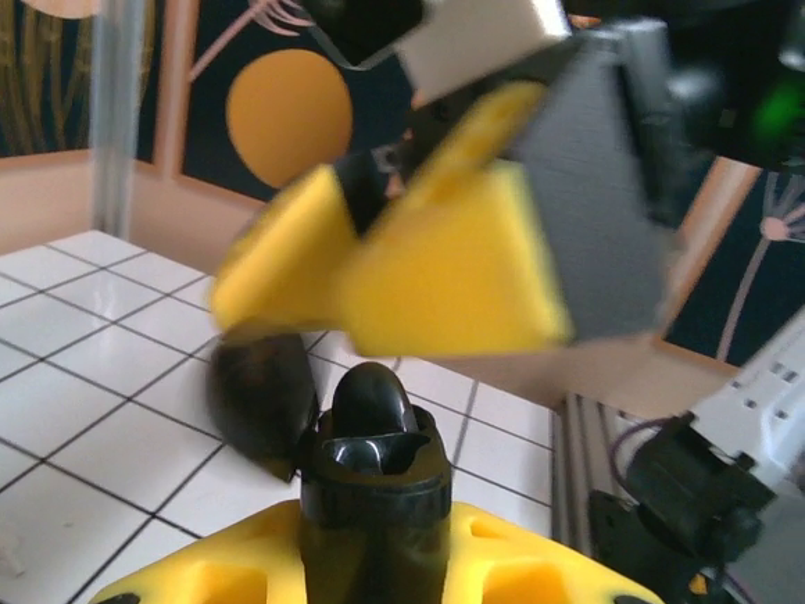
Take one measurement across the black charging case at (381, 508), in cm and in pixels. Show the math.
Actual size ≈ 1.8 cm
Edge pixels: (303, 508), (450, 508)
Apparent size = 450 − 303 = 147 px
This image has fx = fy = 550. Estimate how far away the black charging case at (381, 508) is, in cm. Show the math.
Depth = focal length × actual size / apparent size = 550 × 1.8 / 147 = 6.7 cm
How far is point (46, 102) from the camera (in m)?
0.683
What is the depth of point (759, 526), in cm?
37.9
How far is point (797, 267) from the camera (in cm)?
61.7
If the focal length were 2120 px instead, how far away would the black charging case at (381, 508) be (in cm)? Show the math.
Depth = focal length × actual size / apparent size = 2120 × 1.8 / 147 = 26.0 cm
